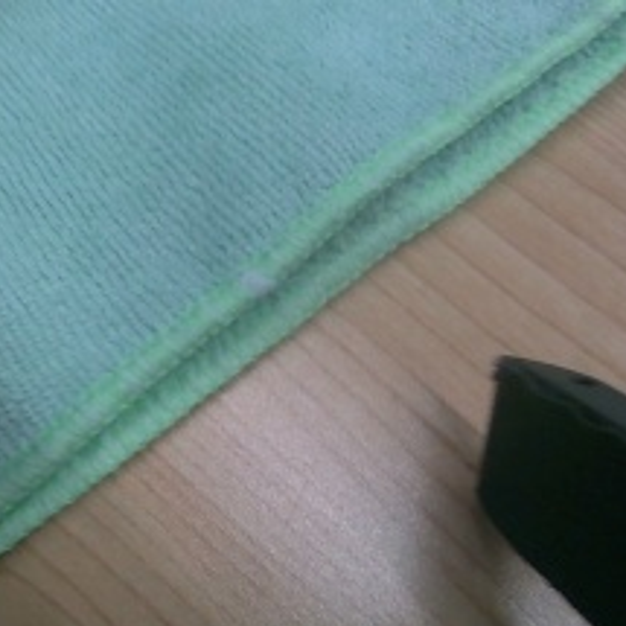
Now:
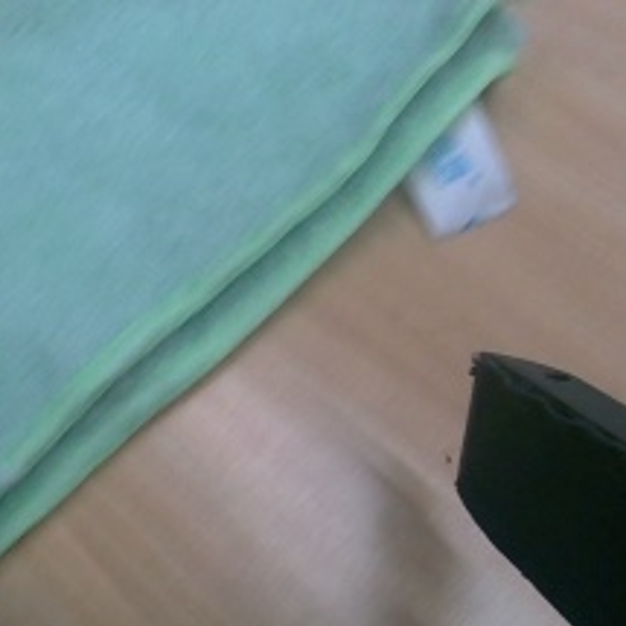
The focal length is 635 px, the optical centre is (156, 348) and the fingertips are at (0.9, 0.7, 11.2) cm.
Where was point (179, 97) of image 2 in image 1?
out of view
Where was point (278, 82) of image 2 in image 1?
out of view
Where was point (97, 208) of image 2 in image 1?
[333, 27]
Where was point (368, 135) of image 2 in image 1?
out of view
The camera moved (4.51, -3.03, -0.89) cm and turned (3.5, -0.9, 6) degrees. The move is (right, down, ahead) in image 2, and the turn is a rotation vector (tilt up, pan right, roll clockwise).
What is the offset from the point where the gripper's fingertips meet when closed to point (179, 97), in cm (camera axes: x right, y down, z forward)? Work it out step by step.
In image 1: out of view, so can't triangulate
Depth ≈ 15.4 cm
Right of the camera = (x - centre x) * depth / focal length = (179 - 156) * 15.4 / 635 = 0.6 cm
Down from the camera = (y - centre y) * depth / focal length = (97 - 348) * 15.4 / 635 = -6.1 cm
Offset = (right, down, depth) - fingertips = (0.6, -6.1, 15.4) - (0.9, 0.7, 11.2) = (-0.3, -6.8, 4.2) cm
If I closed now, would that point be between the fingertips? no
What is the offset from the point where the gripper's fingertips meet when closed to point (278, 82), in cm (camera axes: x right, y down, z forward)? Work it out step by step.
In image 1: out of view, so can't triangulate
Depth ≈ 15.3 cm
Right of the camera = (x - centre x) * depth / focal length = (278 - 156) * 15.3 / 635 = 2.9 cm
Down from the camera = (y - centre y) * depth / focal length = (82 - 348) * 15.3 / 635 = -6.4 cm
Offset = (right, down, depth) - fingertips = (2.9, -6.4, 15.3) - (0.9, 0.7, 11.2) = (2.0, -7.1, 4.1) cm
If I closed now, would that point be between the fingertips? no
